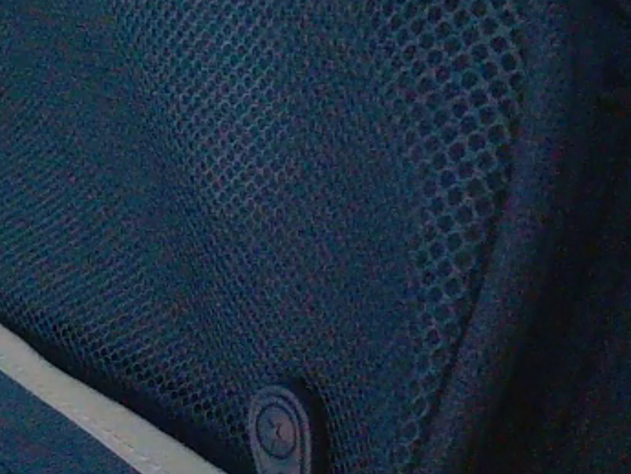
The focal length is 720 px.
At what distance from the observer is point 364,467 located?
0.090 meters

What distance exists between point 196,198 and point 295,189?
0.019 metres

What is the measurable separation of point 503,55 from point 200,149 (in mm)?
47

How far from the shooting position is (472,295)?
7.4 centimetres

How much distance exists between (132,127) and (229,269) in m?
0.029

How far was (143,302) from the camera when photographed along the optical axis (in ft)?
0.384

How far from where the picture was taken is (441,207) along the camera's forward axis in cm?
7.7

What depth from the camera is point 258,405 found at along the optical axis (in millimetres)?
99

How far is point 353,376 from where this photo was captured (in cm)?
8.9

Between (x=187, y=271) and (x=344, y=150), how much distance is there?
35mm

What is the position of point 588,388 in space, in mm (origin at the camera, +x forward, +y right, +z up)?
(87, 35, -19)

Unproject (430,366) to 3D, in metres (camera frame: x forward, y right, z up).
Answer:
(0.077, 0.013, -0.014)

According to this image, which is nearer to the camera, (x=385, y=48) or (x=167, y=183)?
(x=385, y=48)

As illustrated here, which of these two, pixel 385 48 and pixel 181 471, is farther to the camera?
pixel 181 471

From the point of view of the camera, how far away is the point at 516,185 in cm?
7.2

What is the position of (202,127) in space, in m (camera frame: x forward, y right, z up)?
(0.103, -0.015, 0.015)

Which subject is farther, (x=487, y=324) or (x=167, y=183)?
(x=167, y=183)

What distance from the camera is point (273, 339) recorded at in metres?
0.100

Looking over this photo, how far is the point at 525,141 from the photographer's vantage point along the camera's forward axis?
0.234ft

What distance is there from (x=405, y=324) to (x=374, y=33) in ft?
0.110
